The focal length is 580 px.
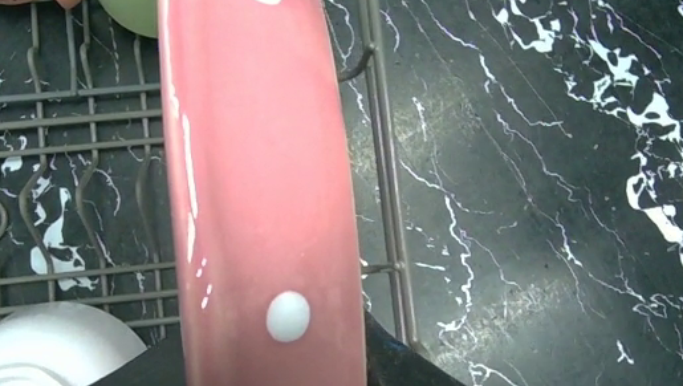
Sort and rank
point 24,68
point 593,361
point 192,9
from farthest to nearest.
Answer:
point 593,361 > point 24,68 > point 192,9

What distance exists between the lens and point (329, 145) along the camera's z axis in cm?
7.8

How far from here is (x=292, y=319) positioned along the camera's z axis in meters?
0.071

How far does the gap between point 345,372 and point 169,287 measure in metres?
0.254

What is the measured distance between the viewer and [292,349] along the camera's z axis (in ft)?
0.233

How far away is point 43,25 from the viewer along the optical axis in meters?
0.320

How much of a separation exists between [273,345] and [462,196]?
287 mm

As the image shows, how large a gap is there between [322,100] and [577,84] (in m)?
0.328

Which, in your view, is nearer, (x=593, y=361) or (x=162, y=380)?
(x=162, y=380)

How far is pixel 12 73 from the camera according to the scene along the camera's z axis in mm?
314

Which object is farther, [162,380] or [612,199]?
[612,199]

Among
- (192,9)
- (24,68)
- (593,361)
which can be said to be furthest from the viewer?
(593,361)

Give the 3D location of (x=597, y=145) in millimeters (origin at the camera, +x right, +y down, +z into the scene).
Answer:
(155, -28, 364)

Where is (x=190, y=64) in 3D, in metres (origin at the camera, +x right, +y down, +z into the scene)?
(-0.019, -0.016, 0.071)

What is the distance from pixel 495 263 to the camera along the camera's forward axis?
34.3 centimetres

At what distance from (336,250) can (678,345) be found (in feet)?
1.159

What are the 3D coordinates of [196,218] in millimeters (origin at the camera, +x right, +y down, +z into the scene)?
(-18, 3, 68)

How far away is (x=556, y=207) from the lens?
354 mm

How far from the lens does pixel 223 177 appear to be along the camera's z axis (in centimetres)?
7.0

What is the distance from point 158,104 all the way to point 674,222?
1.042ft

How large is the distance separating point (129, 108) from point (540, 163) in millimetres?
244

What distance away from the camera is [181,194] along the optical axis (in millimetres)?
69

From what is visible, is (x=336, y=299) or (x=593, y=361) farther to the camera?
(x=593, y=361)
